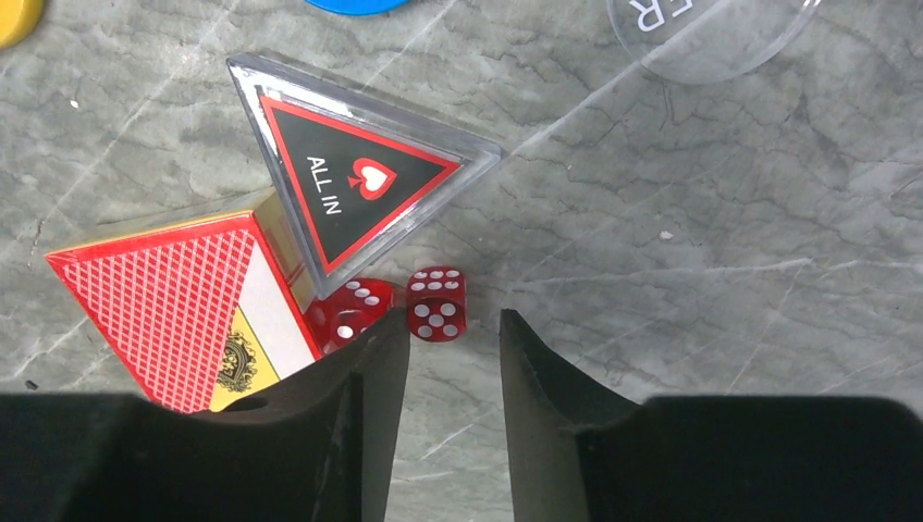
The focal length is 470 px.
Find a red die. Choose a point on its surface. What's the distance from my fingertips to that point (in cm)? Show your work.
Where the fingertips would meet: pixel (451, 318), depth ≈ 14.9 cm
Red die: pixel (437, 314), depth ≈ 14.5 cm
Ahead = object depth - fingertip depth = 14.5 - 14.9 = -0.4 cm
Right of the fingertips ≈ -0.4 cm
Down from the fingertips ≈ -0.2 cm
Total distance = √(ahead² + right² + down²) = √((-0.4)² + (-0.4)² + (-0.2)²) = 0.6 cm
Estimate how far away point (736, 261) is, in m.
0.147
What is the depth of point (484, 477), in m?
0.203
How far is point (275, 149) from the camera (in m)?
0.127
